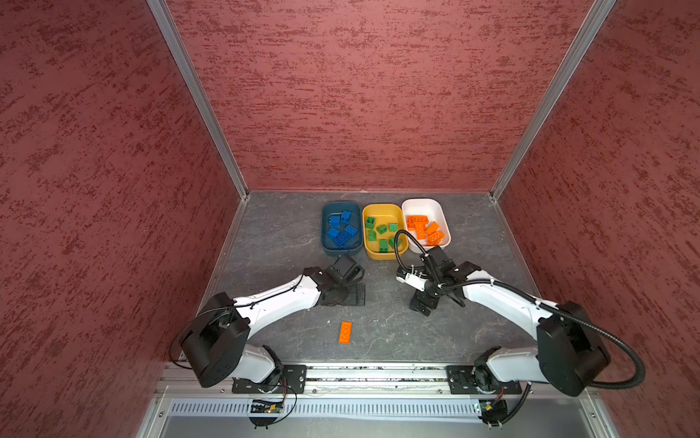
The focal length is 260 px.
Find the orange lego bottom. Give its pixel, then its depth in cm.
(345, 329), 84.4 cm
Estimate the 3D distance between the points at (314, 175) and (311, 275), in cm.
67.8
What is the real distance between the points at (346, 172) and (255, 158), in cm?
39.9
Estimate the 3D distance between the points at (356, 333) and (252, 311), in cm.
46.3
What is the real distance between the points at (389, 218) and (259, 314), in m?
0.75
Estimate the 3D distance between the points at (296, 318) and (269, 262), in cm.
24.9
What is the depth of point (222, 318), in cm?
47.6
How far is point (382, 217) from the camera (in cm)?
114.3
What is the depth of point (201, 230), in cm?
95.2
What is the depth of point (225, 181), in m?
1.13
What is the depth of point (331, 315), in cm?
88.5
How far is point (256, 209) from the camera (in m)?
1.19
